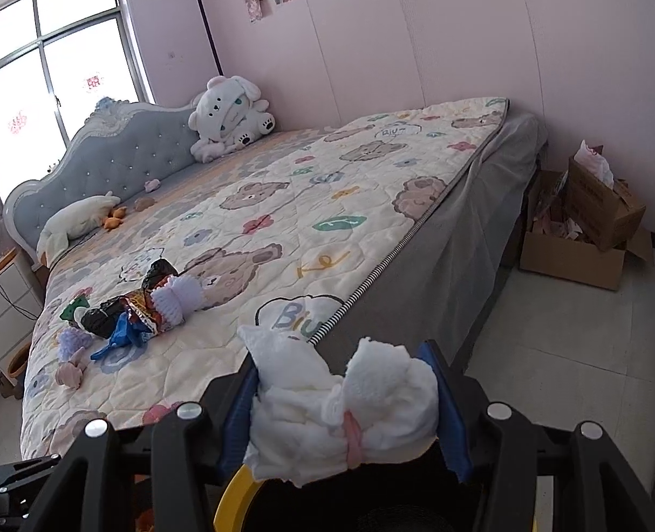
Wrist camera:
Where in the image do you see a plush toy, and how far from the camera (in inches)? (231, 116), 84.8 inches
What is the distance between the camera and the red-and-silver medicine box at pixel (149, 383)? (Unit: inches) I can't tell, because I don't see any red-and-silver medicine box.
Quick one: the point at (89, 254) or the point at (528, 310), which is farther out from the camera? The more distant is the point at (89, 254).
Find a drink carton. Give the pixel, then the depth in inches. This image doesn't seem to have a drink carton in it.
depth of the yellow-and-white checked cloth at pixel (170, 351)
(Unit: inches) This photo doesn't show any yellow-and-white checked cloth.
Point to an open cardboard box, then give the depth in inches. (586, 230), 38.2 inches
